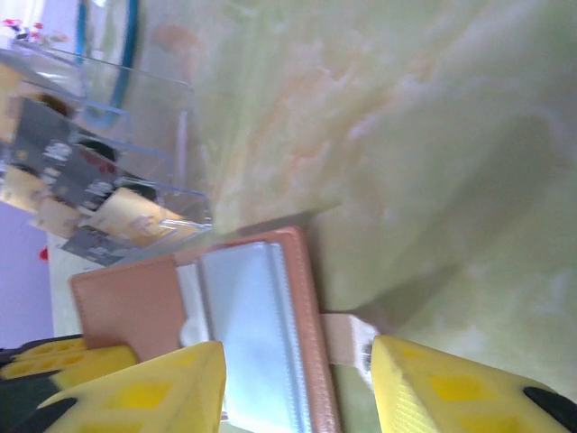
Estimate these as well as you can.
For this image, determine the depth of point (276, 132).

About 7.1 in from the camera.

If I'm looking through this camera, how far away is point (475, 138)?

I'd estimate 4.3 in.

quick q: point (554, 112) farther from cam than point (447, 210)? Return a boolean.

False

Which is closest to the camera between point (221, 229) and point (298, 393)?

Point (298, 393).

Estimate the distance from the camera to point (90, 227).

Point (90, 227) sits about 10.6 in away.

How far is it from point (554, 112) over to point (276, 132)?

It's about 4.6 in.

